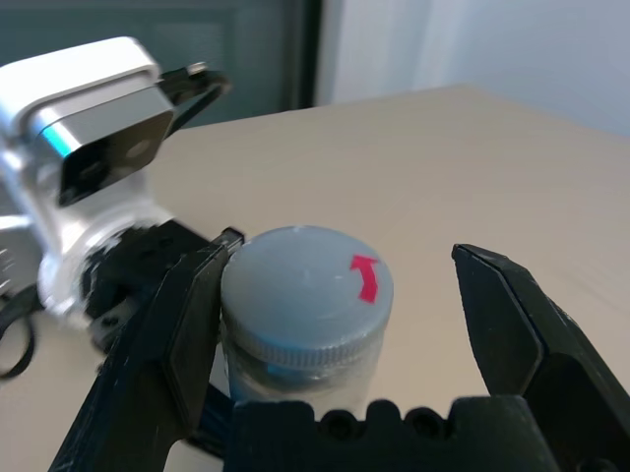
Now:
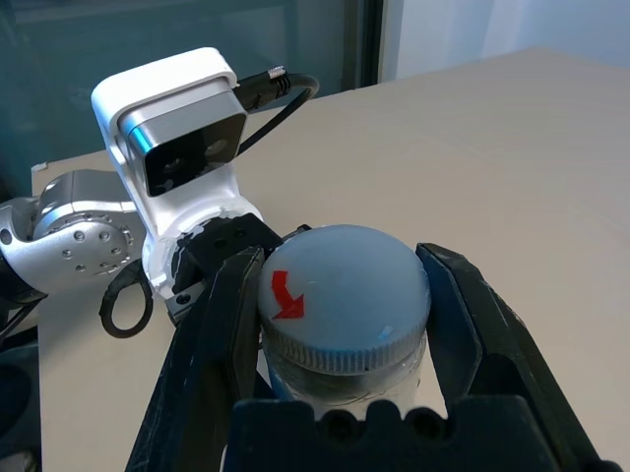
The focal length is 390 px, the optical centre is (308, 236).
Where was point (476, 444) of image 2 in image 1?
on the gripper
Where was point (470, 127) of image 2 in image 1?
[403, 151]
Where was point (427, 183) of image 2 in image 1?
[363, 204]
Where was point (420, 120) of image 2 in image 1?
[356, 142]
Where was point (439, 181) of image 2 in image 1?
[375, 202]
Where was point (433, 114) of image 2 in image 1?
[369, 137]
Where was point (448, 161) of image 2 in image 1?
[383, 183]
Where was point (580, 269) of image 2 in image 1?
hidden
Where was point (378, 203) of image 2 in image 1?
[314, 223]
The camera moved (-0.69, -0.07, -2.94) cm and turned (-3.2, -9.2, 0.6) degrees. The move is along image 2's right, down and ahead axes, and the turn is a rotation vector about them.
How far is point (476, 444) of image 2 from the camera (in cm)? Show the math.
Same point in image 1: it moves with the camera, so can't triangulate
Depth ≈ 5.6 cm
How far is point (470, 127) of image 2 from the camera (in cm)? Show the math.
Same point in image 1: (403, 151)
Lens distortion: small
With the camera's turn undone = (403, 151) rotated by (3.2, 9.2, -0.6) degrees = (474, 121)
Disparity in y = 121 - 127 = -6 px, too small to triangulate
Depth ≈ 71.6 cm
